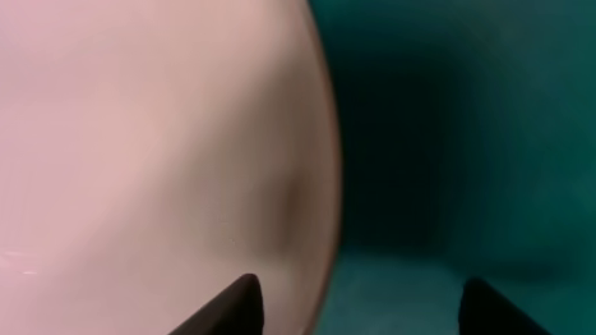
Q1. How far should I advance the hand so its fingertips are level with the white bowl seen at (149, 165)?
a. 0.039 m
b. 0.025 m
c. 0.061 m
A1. b

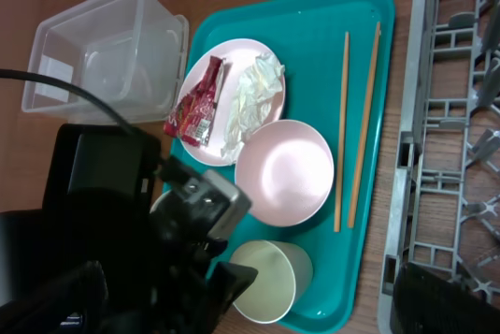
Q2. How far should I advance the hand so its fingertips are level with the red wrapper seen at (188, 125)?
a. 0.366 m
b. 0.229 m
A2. a

